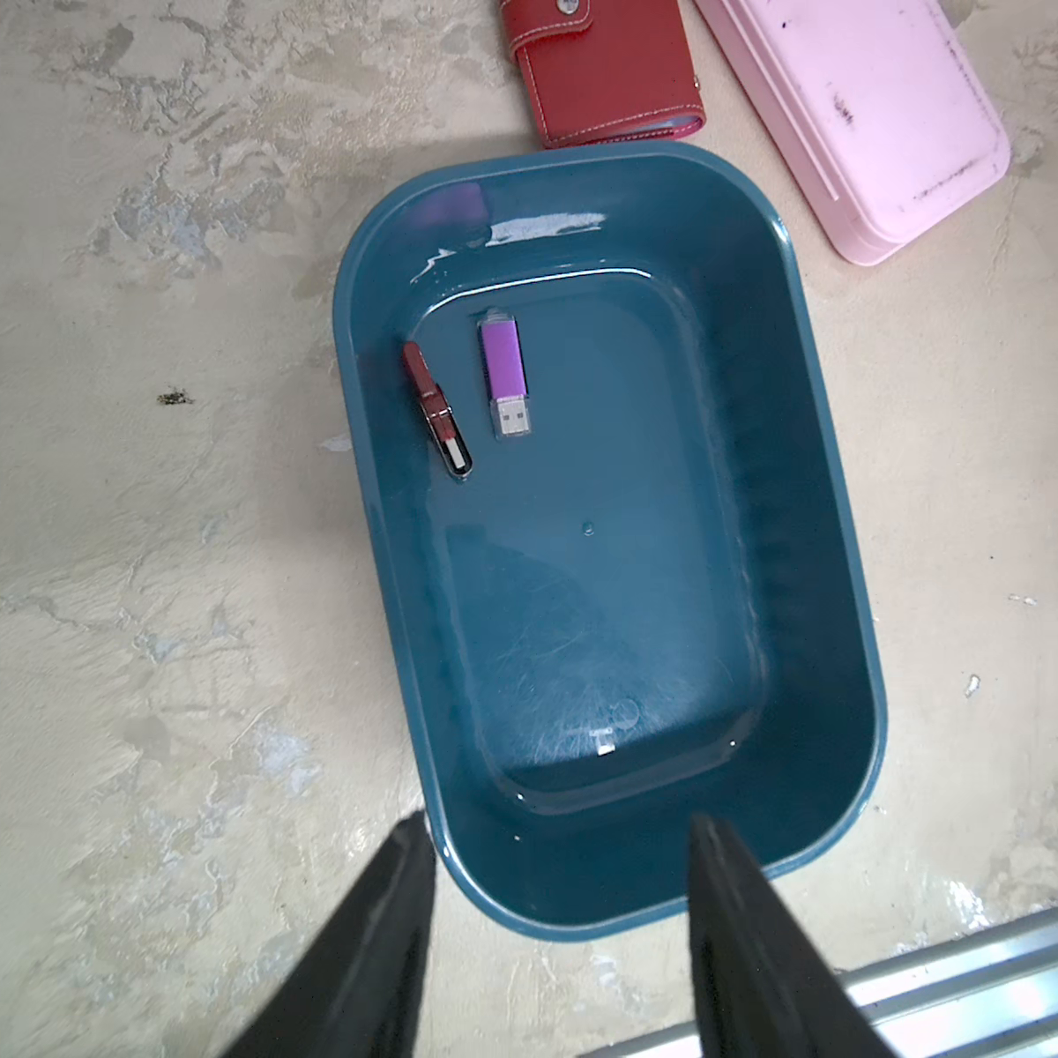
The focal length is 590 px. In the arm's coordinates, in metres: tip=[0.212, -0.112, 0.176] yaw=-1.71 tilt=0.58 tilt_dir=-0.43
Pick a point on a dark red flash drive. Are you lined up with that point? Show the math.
Dark red flash drive: at (431, 402)
Going straight down, the gripper lands at: (506, 675)
Gap right in the image ≈ -0.032 m
Gap up in the image ≈ 0.105 m
Image right, in the arm's axes = (cos(yaw), sin(yaw)) = (cos(-1.71), sin(-1.71)) = (-0.139, -0.990)
Image up, in the arm's axes = (-sin(yaw), cos(yaw)) = (0.990, -0.139)
Move = gap right × image right + gap up × image up = -0.032 × (-0.139, -0.990) + 0.105 × (0.990, -0.139) = (0.108, 0.017) m
New position = tip + move = (0.212, -0.112) + (0.108, 0.017) = (0.320, -0.095) m
Length of the move = √(0.108² + 0.017²) = 0.109 m
Lined up (within 0.02 m)? 0.109 ≥ 0.02, so no
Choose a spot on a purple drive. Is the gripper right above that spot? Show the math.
Purple drive: at (502, 354)
Going straight down, the gripper lands at: (506, 675)
Gap right in the image ≈ -0.003 m
Gap up in the image ≈ 0.127 m
Image right, in the arm's axes = (cos(yaw), sin(yaw)) = (cos(-1.71), sin(-1.71)) = (-0.139, -0.990)
Image up, in the arm's axes = (-sin(yaw), cos(yaw)) = (0.990, -0.139)
Move = gap right × image right + gap up × image up = -0.003 × (-0.139, -0.990) + 0.127 × (0.990, -0.139) = (0.126, -0.015) m
New position = tip + move = (0.212, -0.112) + (0.126, -0.015) = (0.338, -0.127) m
Length of the move = √(0.126² + (-0.015)²) = 0.127 m
Lined up (within 0.02 m)? 0.127 ≥ 0.02, so no
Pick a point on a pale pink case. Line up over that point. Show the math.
Pale pink case: at (860, 82)
Going straight down, the gripper lands at: (506, 675)
Gap right in the image ≈ 0.152 m
Gap up in the image ≈ 0.241 m
Image right, in the arm's axes = (cos(yaw), sin(yaw)) = (cos(-1.71), sin(-1.71)) = (-0.139, -0.990)
Image up, in the arm's axes = (-sin(yaw), cos(yaw)) = (0.990, -0.139)
Move = gap right × image right + gap up × image up = 0.152 × (-0.139, -0.990) + 0.241 × (0.990, -0.139) = (0.217, -0.184) m
New position = tip + move = (0.212, -0.112) + (0.217, -0.184) = (0.429, -0.296) m
Length of the move = √(0.217² + (-0.184)²) = 0.285 m
Lined up to begin with (within 0.02 m)? 0.285 ≥ 0.02, so no
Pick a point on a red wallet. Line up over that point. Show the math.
Red wallet: at (602, 56)
Going straight down, the gripper lands at: (506, 675)
Gap right in the image ≈ 0.039 m
Gap up in the image ≈ 0.249 m
Image right, in the arm's axes = (cos(yaw), sin(yaw)) = (cos(-1.71), sin(-1.71)) = (-0.139, -0.990)
Image up, in the arm's axes = (-sin(yaw), cos(yaw)) = (0.990, -0.139)
Move = gap right × image right + gap up × image up = 0.039 × (-0.139, -0.990) + 0.249 × (0.990, -0.139) = (0.241, -0.073) m
New position = tip + move = (0.212, -0.112) + (0.241, -0.073) = (0.453, -0.185) m
Length of the move = √(0.241² + (-0.073)²) = 0.252 m
Lined up to begin with (within 0.02 m)? 0.252 ≥ 0.02, so no
